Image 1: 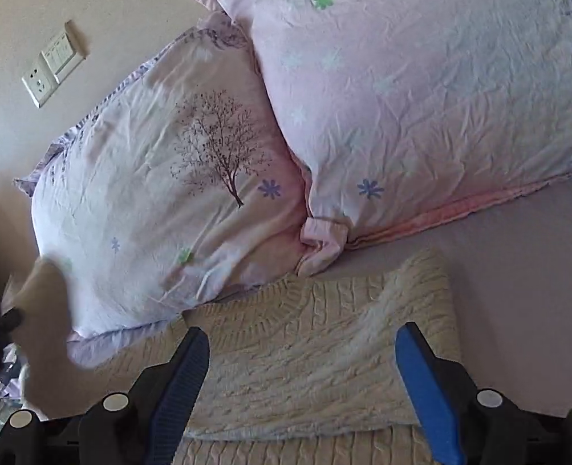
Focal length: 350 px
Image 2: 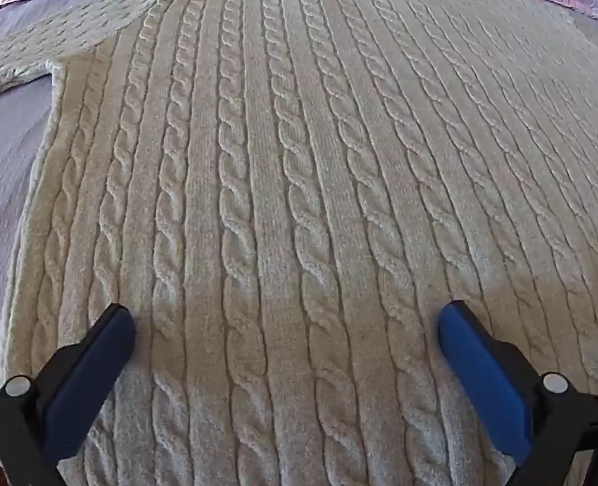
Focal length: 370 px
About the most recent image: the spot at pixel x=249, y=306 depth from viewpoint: 113 mm.
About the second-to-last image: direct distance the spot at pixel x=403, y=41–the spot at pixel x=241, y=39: 213 mm.
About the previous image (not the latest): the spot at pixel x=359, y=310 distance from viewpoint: 295 mm.
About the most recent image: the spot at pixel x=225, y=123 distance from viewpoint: 154 mm.
